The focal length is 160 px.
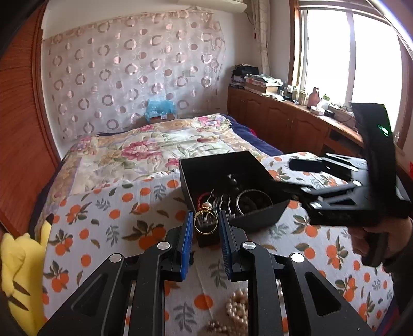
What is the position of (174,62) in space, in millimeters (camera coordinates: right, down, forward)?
(-388, -1366, 1537)

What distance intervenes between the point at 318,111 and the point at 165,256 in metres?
1.489

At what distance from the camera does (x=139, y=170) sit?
78.1cm

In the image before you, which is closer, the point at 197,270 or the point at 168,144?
the point at 197,270

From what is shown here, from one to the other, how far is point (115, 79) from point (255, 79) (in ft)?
5.255

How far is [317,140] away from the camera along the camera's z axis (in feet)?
3.542

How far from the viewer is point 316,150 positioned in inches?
44.13

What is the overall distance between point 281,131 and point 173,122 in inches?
41.47

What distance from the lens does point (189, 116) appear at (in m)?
2.011

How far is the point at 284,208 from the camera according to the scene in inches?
7.83

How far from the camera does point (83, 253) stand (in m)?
0.162

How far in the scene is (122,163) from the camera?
0.836m

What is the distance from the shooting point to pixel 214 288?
0.500 feet

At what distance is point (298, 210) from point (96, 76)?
81.79 inches

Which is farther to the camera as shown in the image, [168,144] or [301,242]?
[168,144]

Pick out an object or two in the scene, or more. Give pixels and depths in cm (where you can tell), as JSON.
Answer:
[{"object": "yellow soft toy", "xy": [18, 264]}, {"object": "flowery quilt", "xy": [145, 150], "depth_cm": 96.4}, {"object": "bright window", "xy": [336, 52]}]

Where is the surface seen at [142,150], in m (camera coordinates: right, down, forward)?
(-0.408, -0.164, 0.963)

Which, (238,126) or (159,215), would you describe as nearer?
(159,215)
